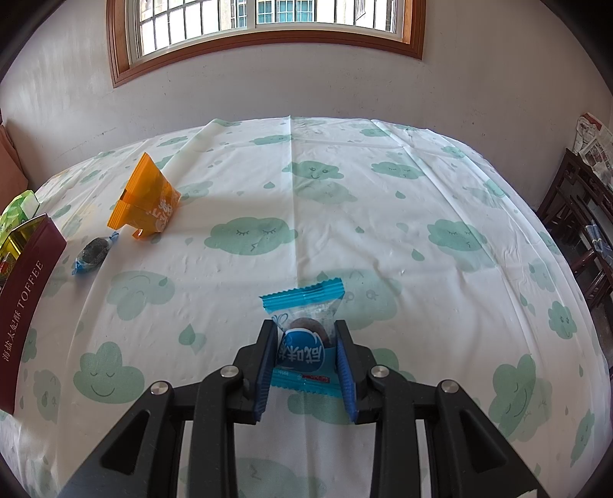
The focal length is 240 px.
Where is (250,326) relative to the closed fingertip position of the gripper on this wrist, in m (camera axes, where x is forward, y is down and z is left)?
(0.002, -0.001, 0.031)

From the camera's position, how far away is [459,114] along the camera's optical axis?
827 millimetres

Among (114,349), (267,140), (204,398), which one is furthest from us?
(267,140)

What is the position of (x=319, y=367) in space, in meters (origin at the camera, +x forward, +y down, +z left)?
(0.099, 0.046, -0.008)

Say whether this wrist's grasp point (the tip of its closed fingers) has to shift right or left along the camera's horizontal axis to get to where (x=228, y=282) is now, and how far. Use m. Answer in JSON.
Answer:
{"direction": "left", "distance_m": 0.050}

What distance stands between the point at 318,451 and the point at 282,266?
0.383 ft

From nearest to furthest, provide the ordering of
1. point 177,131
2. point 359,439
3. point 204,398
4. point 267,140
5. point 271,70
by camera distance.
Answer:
point 204,398
point 359,439
point 267,140
point 177,131
point 271,70

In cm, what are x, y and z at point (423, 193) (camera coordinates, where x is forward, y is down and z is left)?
(22.7, -7.9, -13.4)

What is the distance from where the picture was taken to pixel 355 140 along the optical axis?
32.4cm

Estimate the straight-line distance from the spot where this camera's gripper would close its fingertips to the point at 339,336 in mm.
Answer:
35

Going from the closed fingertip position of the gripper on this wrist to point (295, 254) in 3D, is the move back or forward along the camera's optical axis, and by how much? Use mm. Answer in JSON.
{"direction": "forward", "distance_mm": 38}

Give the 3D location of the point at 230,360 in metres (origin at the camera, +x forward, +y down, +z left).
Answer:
(0.118, 0.052, 0.039)

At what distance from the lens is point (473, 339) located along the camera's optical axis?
121 mm

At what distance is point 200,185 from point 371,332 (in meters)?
0.226

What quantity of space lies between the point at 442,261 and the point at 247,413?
172mm

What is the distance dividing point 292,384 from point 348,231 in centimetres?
12.3

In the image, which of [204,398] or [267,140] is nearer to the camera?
[204,398]

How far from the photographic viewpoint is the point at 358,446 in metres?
0.088

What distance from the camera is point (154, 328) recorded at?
12.7 centimetres

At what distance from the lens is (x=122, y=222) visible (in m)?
0.151

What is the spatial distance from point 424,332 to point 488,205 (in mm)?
227

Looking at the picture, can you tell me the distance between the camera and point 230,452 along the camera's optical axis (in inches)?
1.75

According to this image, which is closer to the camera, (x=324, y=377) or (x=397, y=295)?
(x=324, y=377)

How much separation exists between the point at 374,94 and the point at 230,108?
66.9cm

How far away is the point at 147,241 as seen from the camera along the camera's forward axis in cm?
17.8

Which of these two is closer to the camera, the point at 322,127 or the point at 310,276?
the point at 310,276

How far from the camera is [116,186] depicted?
0.259 metres
